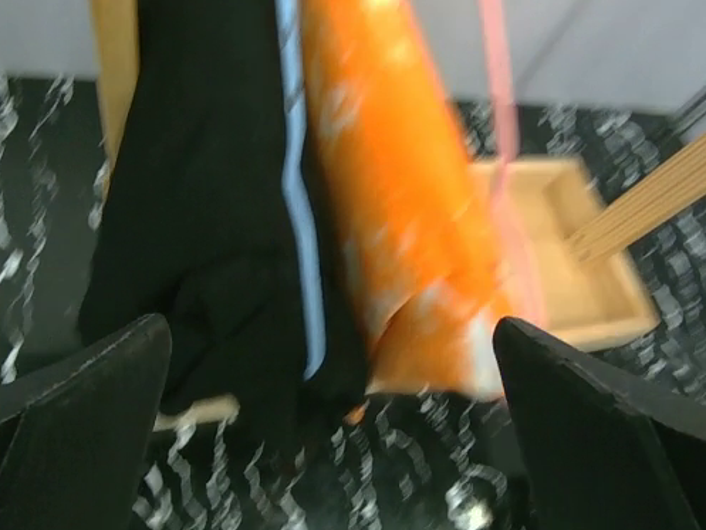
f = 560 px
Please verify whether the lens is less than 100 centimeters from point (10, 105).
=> Yes.
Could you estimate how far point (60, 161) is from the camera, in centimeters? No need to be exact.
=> 57 centimeters.
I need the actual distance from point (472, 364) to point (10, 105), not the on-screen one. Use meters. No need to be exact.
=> 0.60 meters.
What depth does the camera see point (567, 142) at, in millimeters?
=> 818 millimeters.
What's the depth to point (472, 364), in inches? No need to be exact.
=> 8 inches.
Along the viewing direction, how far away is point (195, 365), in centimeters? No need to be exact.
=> 23 centimeters.
